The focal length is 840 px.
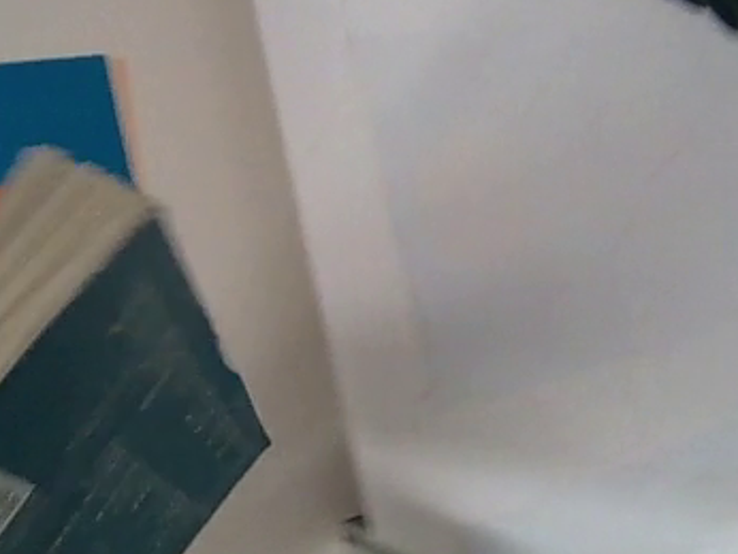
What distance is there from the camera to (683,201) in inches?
13.53

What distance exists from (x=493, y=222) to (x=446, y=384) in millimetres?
142

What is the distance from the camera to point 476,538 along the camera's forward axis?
578 mm

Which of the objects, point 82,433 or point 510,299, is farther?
point 510,299

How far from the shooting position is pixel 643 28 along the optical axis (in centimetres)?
34.7

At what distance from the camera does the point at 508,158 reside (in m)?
0.45

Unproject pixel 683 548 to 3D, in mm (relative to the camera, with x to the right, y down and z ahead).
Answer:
(149, 128, 383)

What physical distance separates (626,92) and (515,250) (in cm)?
12.6

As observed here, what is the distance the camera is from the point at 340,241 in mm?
701

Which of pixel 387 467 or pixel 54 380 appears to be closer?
pixel 54 380

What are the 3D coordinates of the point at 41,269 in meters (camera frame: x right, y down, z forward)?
(-0.055, -0.001, 0.144)

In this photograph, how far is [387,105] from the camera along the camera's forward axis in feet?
1.88

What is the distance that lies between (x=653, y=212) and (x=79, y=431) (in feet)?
0.90

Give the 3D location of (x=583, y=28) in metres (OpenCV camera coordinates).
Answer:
(0.098, -0.113, 0.380)

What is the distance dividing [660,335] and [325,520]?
537 mm

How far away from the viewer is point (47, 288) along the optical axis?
143 mm

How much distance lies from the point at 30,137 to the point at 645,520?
0.62 m

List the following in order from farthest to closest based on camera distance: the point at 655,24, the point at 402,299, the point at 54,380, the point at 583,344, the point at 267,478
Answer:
the point at 267,478, the point at 402,299, the point at 583,344, the point at 655,24, the point at 54,380

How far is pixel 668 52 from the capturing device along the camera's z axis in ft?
1.10

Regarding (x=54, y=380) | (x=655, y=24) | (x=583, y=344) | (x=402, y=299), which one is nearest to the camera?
(x=54, y=380)

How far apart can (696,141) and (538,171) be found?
10.9cm

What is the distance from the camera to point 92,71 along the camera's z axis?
79.1 cm

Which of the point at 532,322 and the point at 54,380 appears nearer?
the point at 54,380
